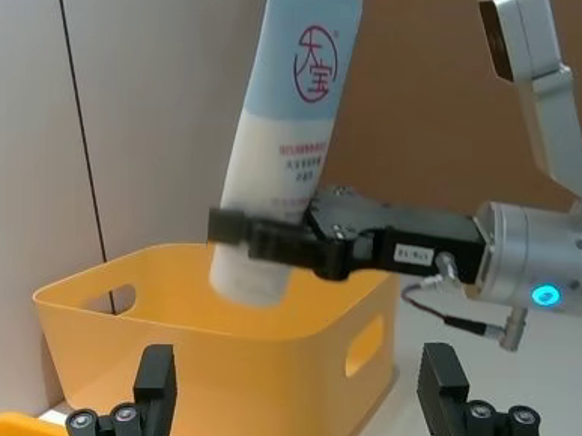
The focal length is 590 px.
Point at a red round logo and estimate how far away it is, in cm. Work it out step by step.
Location: (315, 62)
Endpoints: (315, 24), (315, 101)
Span in pixels = 101 - 24 = 77 px
True span ≈ 3.6 cm
Depth = focal length · true span / span in pixels = 590 · 3.6 / 77 = 27.6 cm
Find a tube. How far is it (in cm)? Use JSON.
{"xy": [312, 20], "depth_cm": 27.6}
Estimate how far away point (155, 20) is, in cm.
68.0
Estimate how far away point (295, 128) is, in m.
0.299
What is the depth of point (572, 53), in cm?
72.0
